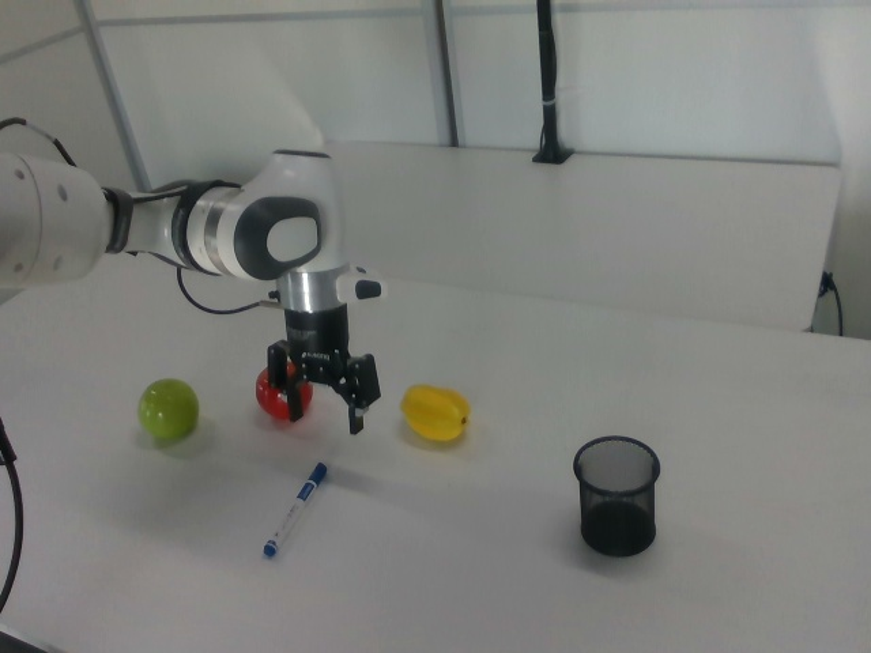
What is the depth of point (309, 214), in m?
0.881
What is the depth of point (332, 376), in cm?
99.7
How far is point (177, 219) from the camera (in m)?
0.881
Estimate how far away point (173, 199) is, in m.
0.890
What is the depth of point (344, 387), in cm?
100.2
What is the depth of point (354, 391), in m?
1.018
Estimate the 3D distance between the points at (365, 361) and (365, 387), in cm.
3.1
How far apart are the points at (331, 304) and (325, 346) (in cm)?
5.4
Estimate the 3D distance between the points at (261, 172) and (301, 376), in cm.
26.2
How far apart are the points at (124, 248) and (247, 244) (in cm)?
12.9
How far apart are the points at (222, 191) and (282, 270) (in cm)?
10.6
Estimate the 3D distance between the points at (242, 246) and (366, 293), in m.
0.183
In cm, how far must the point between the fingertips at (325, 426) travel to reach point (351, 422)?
5.2
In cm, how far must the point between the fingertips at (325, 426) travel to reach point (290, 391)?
6.4
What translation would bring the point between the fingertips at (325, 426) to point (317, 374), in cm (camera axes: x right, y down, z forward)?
-0.5, -6.8, -3.7
